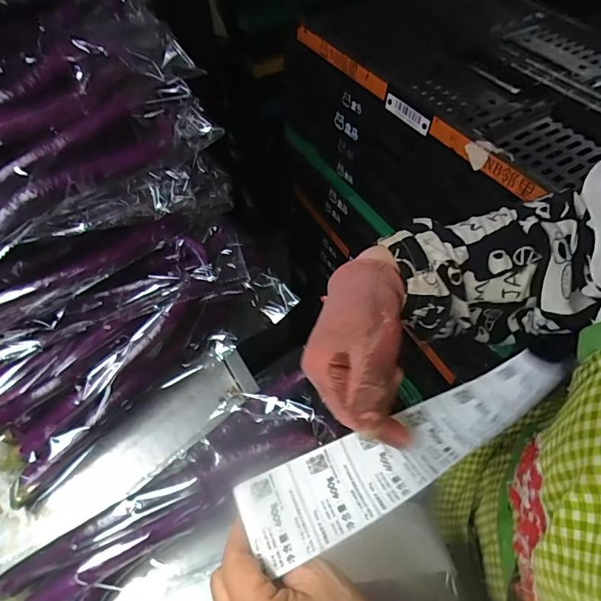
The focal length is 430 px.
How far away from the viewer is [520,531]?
32.3 centimetres

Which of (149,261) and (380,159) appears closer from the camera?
(149,261)

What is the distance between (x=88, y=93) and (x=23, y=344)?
0.30 meters

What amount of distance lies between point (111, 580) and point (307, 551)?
9.03 inches

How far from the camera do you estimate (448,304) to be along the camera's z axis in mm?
327

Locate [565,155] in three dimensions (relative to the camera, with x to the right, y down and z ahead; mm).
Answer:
(298, -164, 486)

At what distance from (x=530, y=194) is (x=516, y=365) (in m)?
0.21

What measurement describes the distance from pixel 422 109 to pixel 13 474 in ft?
2.05

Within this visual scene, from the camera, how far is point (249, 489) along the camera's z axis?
29.4 cm

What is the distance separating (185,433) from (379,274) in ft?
1.10

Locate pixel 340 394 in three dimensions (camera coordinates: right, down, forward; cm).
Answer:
(2.7, 6.3, 29.0)

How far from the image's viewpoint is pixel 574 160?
481mm

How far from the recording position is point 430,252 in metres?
0.32

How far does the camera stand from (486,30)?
1.998 feet

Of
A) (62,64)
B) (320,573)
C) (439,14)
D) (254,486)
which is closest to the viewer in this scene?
(320,573)

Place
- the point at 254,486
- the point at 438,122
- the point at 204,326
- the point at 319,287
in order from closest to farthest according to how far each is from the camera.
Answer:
the point at 254,486 < the point at 438,122 < the point at 204,326 < the point at 319,287

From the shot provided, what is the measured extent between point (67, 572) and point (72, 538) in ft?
0.09

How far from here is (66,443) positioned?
1.528 feet

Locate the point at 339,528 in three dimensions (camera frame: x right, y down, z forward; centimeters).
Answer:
(2.5, 14.7, 27.9)

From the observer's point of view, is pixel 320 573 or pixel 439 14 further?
pixel 439 14

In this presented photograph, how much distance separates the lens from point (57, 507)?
1.498ft

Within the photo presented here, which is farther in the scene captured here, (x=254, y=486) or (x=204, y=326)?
(x=204, y=326)

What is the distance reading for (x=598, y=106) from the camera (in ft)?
1.72
